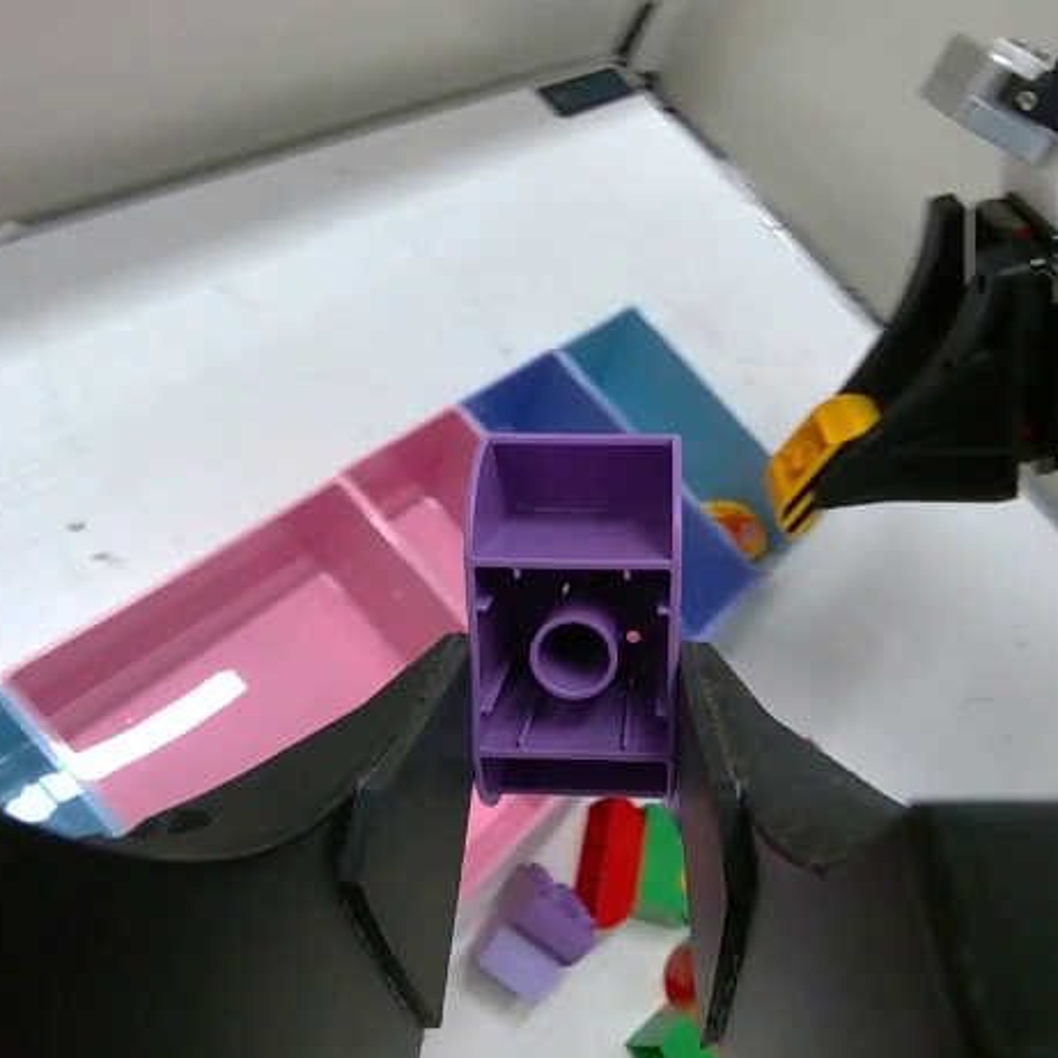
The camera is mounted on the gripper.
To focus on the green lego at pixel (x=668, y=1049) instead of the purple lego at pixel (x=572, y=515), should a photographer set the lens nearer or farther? Farther.
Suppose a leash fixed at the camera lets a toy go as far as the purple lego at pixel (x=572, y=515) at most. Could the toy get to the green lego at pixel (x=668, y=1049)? No.
